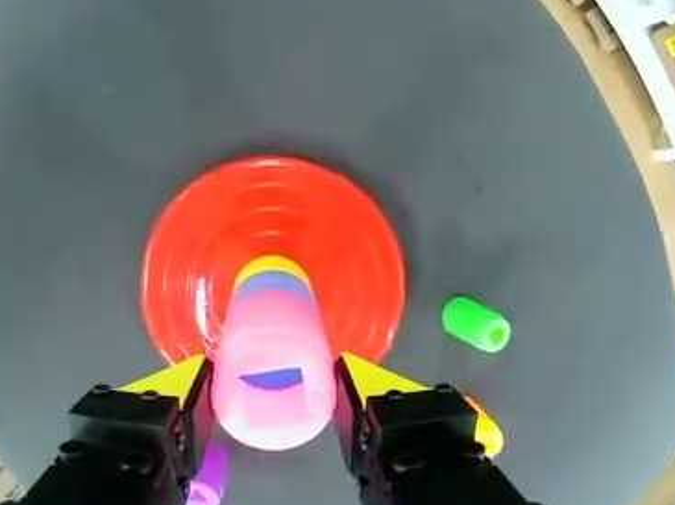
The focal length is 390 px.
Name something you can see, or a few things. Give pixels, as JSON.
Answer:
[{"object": "pink cylinder", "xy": [267, 372]}]

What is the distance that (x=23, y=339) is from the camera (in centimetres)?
22.8

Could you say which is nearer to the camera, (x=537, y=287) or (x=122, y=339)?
(x=122, y=339)

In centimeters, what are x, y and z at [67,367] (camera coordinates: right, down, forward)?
(-19.9, 9.3, 23.6)

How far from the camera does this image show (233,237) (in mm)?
225

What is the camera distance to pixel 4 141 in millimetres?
210

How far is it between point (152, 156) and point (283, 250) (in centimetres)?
11.0

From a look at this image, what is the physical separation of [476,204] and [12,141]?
0.355 m

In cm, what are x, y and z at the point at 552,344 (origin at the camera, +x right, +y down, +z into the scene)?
(18.7, 8.2, 29.7)

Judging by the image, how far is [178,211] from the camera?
0.726 feet

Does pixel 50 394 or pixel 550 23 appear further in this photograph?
pixel 550 23

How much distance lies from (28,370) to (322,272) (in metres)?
0.249

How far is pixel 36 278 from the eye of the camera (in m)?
0.226

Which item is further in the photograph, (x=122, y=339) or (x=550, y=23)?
(x=550, y=23)

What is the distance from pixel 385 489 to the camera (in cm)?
6.8

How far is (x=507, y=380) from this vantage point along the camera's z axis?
292 mm

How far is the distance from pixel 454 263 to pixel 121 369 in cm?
25.1

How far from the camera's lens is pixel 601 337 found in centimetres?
30.8
